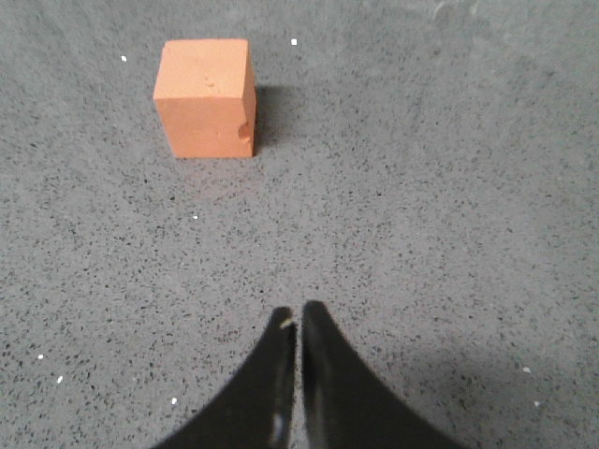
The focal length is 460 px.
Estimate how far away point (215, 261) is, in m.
0.304
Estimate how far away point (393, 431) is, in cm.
6.4
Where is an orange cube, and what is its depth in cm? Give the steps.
Pixel: (204, 91)
Edge pixels: (204, 39), (205, 156)
Size in pixels = √((205 − 204)² + (156 − 39)²) = 117 px
Physical size ≈ 8.3 cm
Depth = focal length × physical size ÷ size in pixels = 460 × 8.3 ÷ 117 = 32.6 cm
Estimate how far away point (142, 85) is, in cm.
39.7
